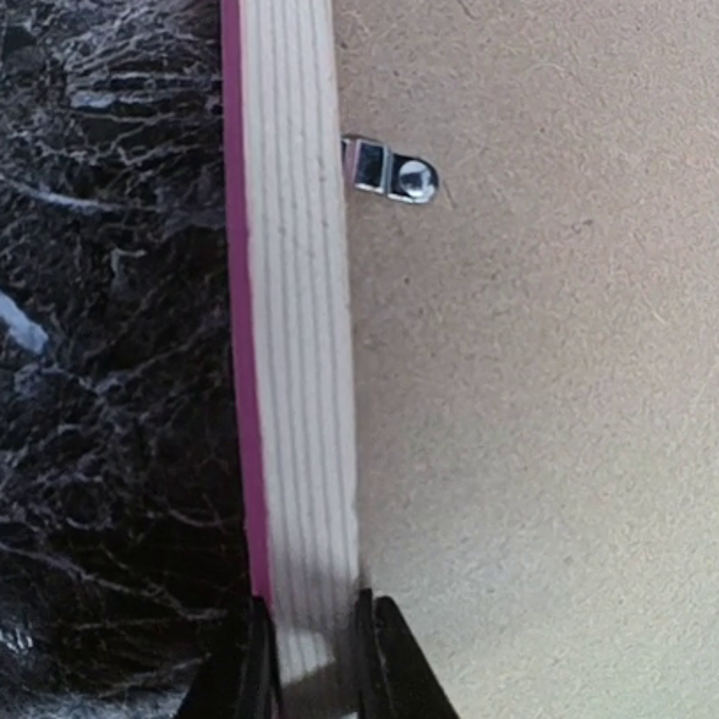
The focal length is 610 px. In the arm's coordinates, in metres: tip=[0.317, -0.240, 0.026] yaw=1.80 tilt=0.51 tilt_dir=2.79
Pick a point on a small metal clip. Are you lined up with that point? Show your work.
Small metal clip: pixel (407, 178)
Where the gripper would land: (301, 603)
Offset right in the image ~ 0.018 m
Offset up in the image ~ 0.075 m
Image right, in the arm's axes = (cos(yaw), sin(yaw)) = (cos(1.80), sin(1.80)) = (-0.227, 0.974)
Image up, in the arm's axes = (-sin(yaw), cos(yaw)) = (-0.974, -0.227)
Move = offset right * image right + offset up * image up = 0.018 * (-0.227, 0.974) + 0.075 * (-0.974, -0.227) = (-0.077, 0.001) m
Target = tip + move = (0.317, -0.240) + (-0.077, 0.001) = (0.240, -0.239) m
Distance to move = sqrt((-0.077)**2 + 0.001**2) = 0.077 m
Lined up (within 0.02 m)? 0.077 >= 0.02, so no
